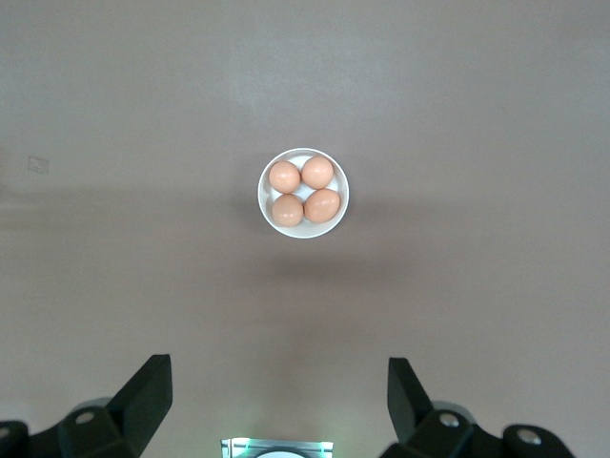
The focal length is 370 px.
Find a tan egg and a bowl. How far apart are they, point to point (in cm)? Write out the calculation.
Tan egg: pixel (287, 212), depth ≈ 48.6 cm
Bowl: pixel (308, 229), depth ≈ 50.5 cm
Difference in the image plane ≈ 3.6 cm
Depth difference = 50.5 − 48.6 = 1.9 cm
Straight-line distance = √(difference in the image plane² + depth difference²) = √(3.6² + 1.9²) = 4.1 cm
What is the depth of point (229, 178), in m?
0.527
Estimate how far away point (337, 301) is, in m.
0.572
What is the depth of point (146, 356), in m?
0.606
